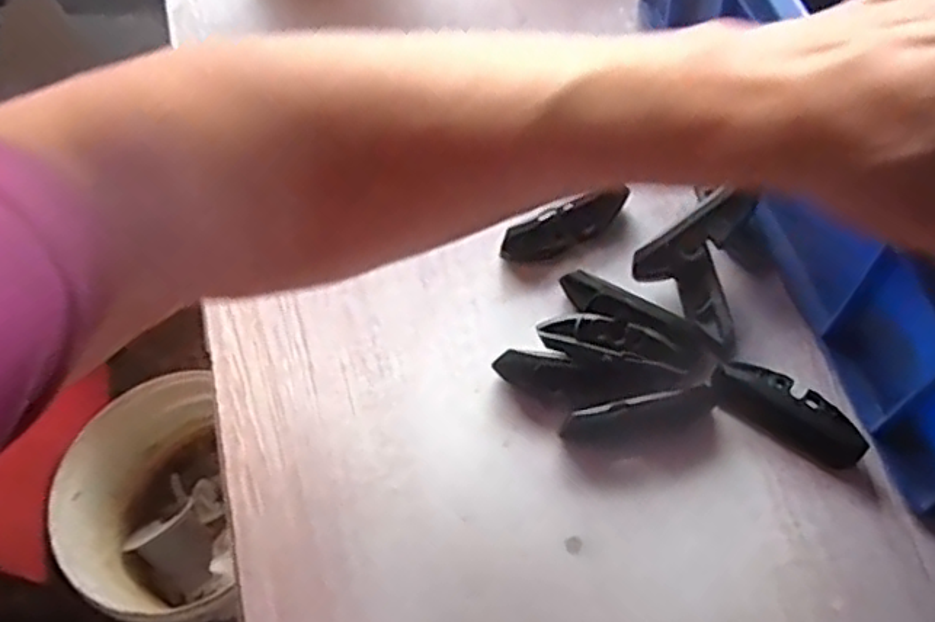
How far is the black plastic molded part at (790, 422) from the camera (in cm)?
36.4
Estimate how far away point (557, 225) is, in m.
0.394
